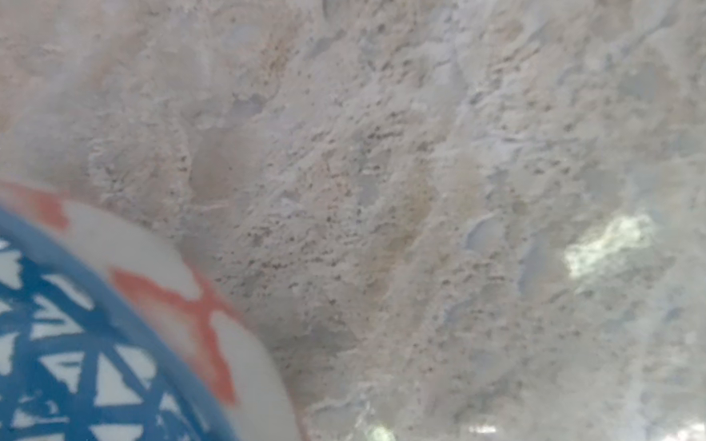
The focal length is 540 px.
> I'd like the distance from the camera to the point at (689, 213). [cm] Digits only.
9.4
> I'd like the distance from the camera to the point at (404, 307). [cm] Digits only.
10.5
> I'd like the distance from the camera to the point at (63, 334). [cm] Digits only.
10.7
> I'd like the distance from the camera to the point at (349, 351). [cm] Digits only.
10.9
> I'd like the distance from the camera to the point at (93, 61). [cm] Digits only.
10.4
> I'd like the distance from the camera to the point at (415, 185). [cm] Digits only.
10.0
